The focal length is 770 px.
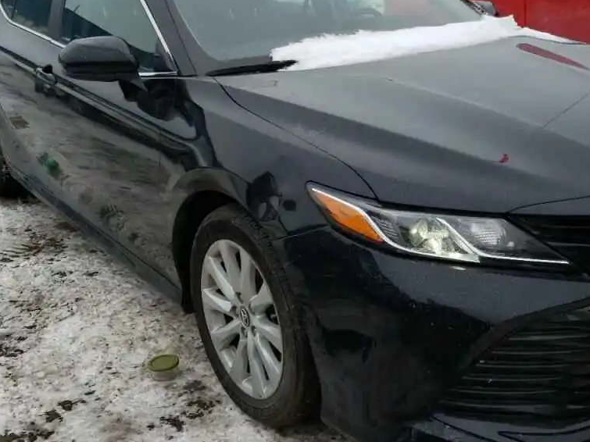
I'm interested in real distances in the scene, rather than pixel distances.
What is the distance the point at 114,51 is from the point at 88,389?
1225mm

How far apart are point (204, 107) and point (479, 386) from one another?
4.19 ft

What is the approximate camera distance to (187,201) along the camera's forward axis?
8.72ft

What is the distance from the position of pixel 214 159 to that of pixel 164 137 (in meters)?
0.34

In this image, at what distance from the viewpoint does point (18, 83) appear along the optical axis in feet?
13.0

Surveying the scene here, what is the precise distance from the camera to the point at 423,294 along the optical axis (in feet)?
6.29

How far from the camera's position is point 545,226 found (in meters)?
1.88

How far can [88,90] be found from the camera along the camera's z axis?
3237mm

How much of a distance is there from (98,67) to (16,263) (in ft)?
5.23

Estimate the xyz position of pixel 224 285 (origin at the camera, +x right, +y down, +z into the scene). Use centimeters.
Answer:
(-23, 21, 259)

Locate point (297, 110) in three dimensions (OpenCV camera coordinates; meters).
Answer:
(0.01, -0.34, 2.35)

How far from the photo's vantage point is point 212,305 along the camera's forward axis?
270cm

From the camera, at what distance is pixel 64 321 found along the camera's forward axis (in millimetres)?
3422

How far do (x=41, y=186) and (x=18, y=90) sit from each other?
49cm

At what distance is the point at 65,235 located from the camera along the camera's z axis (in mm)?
4328

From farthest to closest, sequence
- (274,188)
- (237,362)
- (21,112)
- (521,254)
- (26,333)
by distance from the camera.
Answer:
(21,112) → (26,333) → (237,362) → (274,188) → (521,254)

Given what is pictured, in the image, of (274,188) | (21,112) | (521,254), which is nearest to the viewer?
(521,254)

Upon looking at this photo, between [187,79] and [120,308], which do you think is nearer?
[187,79]

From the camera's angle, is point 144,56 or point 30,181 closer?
point 144,56

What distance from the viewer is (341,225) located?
80.5 inches

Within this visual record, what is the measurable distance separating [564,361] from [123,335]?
1947 mm

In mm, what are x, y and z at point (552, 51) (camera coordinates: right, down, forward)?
(1030, -677, 2964)

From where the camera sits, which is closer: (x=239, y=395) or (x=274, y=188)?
(x=274, y=188)
